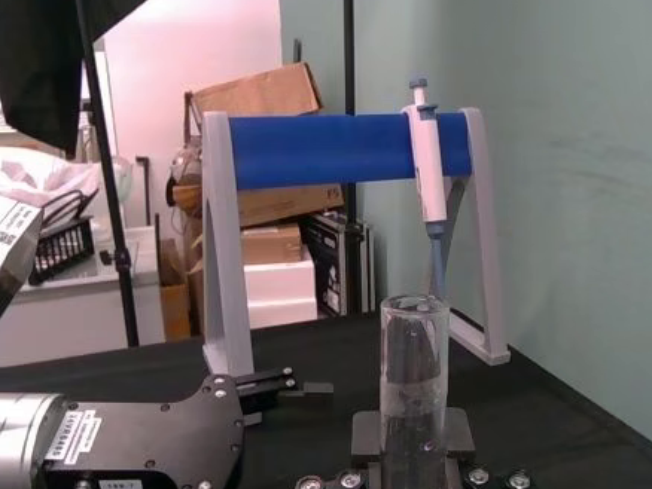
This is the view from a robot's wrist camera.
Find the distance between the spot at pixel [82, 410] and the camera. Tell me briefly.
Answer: About 33 cm.
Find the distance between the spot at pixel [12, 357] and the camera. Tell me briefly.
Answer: About 121 cm.
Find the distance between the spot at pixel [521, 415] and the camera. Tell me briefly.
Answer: About 54 cm.
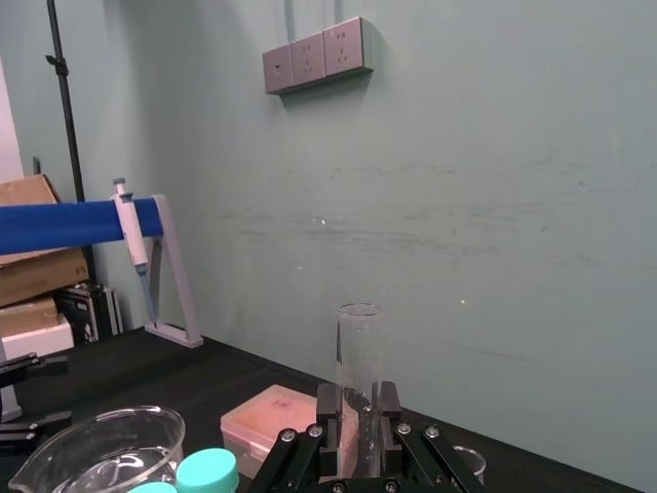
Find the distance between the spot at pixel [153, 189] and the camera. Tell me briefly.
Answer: About 135 cm.
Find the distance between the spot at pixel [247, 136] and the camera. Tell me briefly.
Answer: About 102 cm.
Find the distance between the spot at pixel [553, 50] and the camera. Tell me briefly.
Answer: About 58 cm.
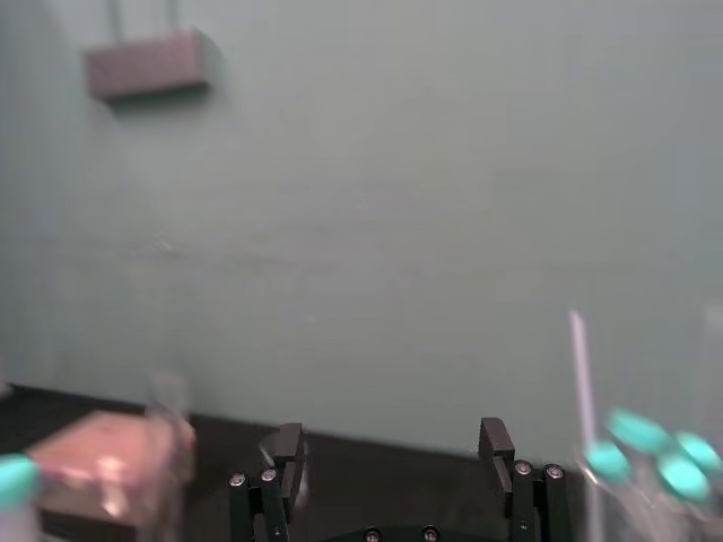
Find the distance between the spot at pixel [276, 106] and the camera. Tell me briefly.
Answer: About 78 cm.
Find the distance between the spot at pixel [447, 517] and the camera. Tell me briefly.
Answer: About 39 cm.
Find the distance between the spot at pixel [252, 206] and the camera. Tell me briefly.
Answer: About 83 cm.
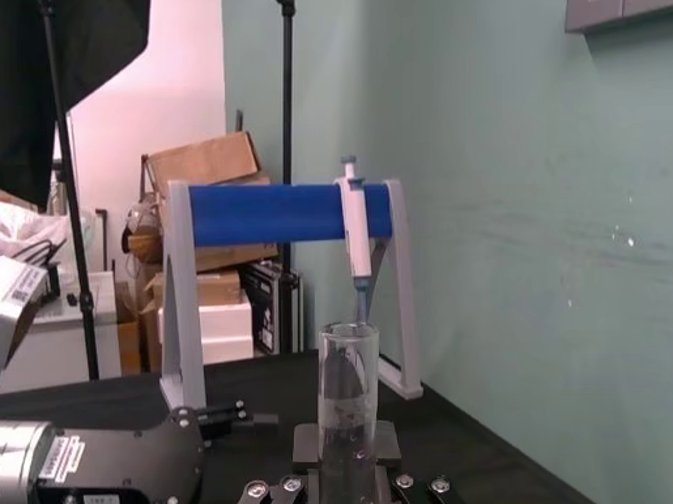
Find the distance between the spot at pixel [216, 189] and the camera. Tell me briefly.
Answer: About 56 cm.
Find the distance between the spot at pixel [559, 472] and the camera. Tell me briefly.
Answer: About 88 cm.
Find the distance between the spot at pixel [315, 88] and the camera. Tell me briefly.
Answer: About 159 cm.
